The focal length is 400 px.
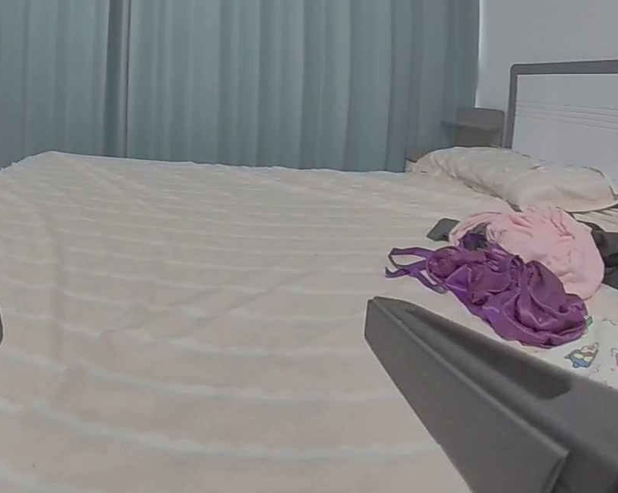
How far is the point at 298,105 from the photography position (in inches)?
68.17

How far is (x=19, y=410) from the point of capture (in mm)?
328

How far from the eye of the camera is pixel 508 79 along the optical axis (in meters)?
1.712

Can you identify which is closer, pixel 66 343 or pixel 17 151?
pixel 66 343

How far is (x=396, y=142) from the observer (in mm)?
1969

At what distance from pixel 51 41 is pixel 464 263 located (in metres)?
1.815

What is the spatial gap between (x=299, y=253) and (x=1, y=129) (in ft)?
5.462

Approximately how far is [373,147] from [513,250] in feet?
4.022

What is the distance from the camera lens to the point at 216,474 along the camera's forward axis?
0.338 meters

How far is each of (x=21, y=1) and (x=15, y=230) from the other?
144.2 cm

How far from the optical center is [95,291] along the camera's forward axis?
0.553m

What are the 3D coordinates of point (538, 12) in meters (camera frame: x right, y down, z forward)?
(1.014, -0.854, 1.437)

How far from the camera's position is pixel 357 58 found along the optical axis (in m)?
1.717

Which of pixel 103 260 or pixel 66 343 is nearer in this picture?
pixel 66 343

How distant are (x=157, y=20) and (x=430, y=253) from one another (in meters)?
1.467

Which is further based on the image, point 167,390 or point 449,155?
point 449,155

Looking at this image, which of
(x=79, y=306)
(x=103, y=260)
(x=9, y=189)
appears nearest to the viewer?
(x=79, y=306)

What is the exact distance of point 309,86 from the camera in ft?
5.637

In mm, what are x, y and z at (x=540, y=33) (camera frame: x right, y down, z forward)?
(1008, -770, 1460)

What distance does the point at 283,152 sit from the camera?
1.797 m

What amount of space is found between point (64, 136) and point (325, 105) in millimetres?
1229

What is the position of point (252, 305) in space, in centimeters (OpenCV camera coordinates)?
(-7.9, 8.8, 60.6)

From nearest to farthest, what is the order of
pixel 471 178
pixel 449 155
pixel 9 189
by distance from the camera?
pixel 9 189 < pixel 471 178 < pixel 449 155
